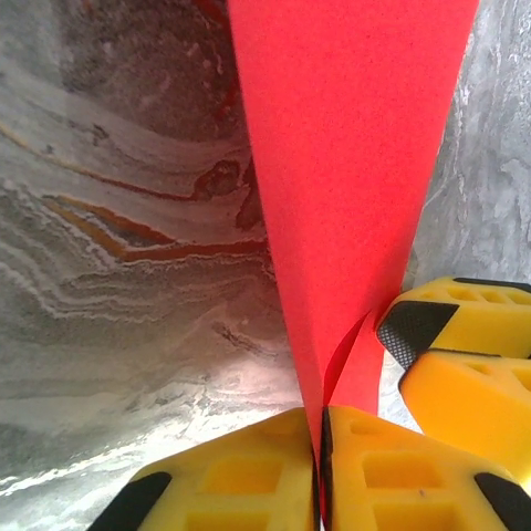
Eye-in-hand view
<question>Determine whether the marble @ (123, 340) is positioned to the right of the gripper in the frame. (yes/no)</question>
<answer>no</answer>
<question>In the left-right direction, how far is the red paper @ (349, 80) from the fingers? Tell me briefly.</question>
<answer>Close to 0.5 centimetres to the right.</answer>
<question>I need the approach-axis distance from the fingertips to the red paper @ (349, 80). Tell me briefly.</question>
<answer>About 3.0 centimetres.</answer>
